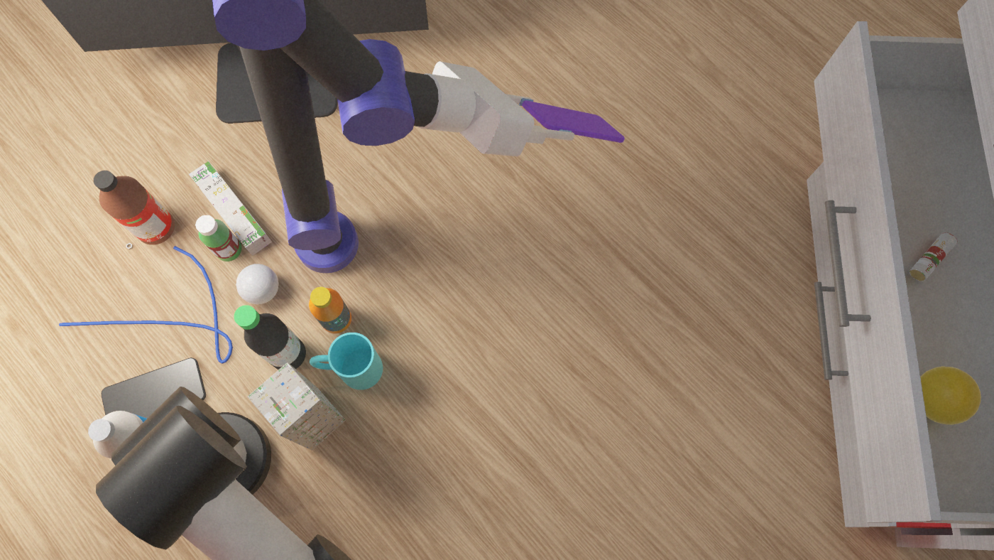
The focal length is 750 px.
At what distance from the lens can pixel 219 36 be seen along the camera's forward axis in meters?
1.265

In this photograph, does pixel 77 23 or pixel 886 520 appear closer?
pixel 886 520

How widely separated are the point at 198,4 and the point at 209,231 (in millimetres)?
357

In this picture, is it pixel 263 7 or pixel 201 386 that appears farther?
pixel 201 386

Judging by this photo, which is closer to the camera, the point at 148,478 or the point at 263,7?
the point at 263,7

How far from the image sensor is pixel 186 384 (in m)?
1.216

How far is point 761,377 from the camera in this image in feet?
4.069

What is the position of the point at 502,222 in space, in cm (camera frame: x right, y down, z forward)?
(0.9, -10.1, 132.1)

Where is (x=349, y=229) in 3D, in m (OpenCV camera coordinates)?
(-0.249, -0.085, 1.276)

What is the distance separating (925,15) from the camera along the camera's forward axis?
1.470m

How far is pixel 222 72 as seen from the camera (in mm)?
1398

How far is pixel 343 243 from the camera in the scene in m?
1.268

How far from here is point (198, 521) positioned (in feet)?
2.767

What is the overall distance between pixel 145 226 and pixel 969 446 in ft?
3.992

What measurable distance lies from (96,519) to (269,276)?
1.482 ft

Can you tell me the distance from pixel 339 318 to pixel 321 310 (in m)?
0.044

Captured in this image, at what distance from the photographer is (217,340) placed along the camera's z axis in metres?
1.243
